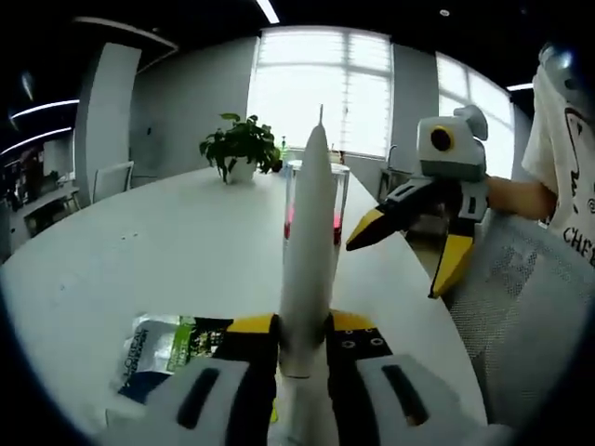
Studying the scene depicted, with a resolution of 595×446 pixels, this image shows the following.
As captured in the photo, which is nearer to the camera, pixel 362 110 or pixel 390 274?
pixel 390 274

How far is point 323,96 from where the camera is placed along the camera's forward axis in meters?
2.02

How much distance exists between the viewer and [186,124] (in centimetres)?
216.2

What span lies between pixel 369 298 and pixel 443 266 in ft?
0.51

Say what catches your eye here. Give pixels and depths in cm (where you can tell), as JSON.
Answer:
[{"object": "potted plant", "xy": [241, 147], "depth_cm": 75.9}, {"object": "white table", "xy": [139, 251], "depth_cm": 27.8}, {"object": "mesh chair", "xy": [526, 279]}, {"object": "white tube", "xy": [307, 242]}]

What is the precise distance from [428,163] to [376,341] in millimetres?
185

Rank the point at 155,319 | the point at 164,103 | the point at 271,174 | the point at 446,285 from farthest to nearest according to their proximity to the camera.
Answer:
the point at 164,103 → the point at 271,174 → the point at 155,319 → the point at 446,285

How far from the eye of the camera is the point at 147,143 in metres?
2.26

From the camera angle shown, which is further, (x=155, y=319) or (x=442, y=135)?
(x=155, y=319)

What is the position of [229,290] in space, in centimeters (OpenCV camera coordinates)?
(-9.5, 8.8, 23.5)

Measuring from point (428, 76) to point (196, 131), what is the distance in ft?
10.55

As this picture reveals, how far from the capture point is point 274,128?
2221 mm

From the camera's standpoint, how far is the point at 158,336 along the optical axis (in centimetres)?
13.8

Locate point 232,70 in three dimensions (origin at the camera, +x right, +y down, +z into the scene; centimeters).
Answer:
(-91.1, -200.8, 189.6)

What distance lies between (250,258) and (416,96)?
2.68 metres

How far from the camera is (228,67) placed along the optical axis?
187.7cm

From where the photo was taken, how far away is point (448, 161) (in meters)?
0.15

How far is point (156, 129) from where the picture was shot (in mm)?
2183
